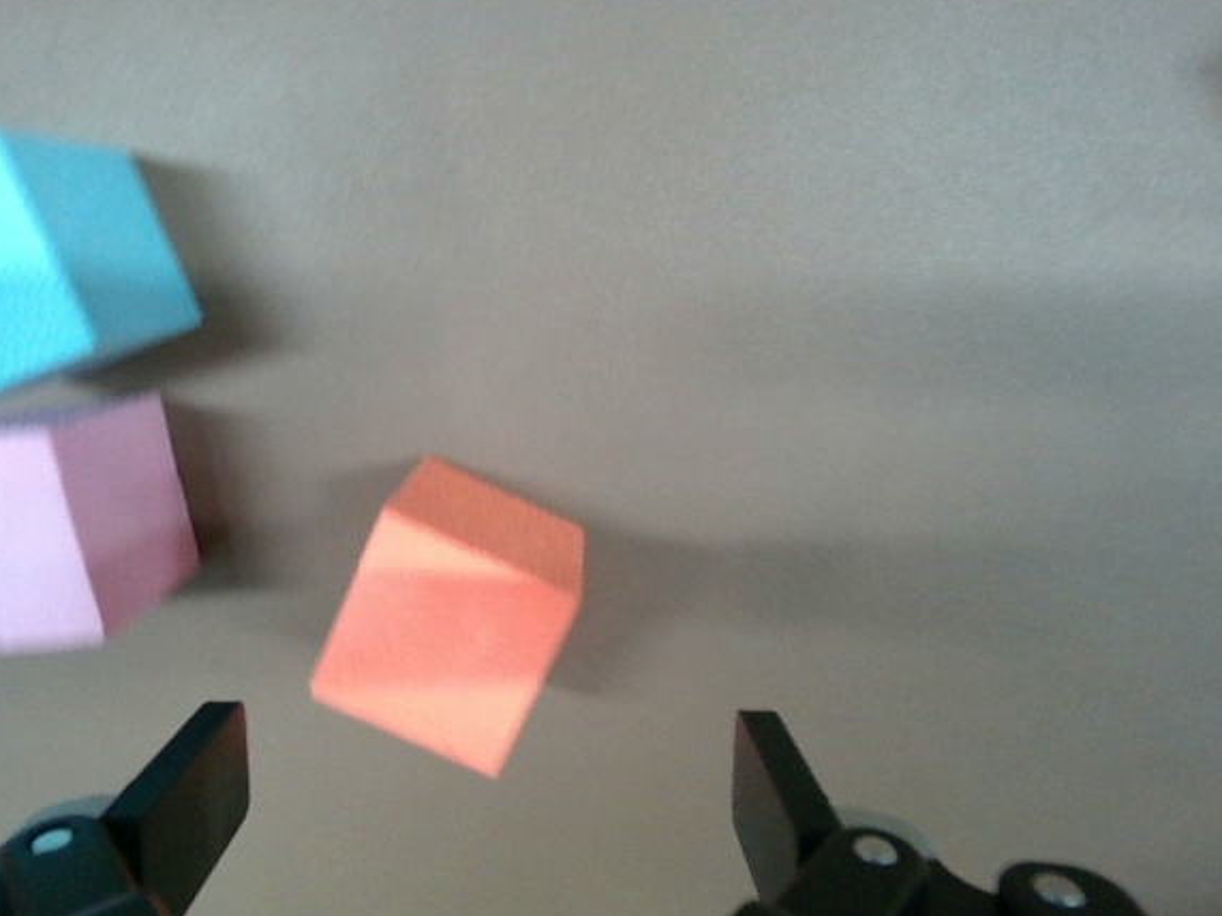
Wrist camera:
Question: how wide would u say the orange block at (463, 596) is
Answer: Approximately 6.0 centimeters

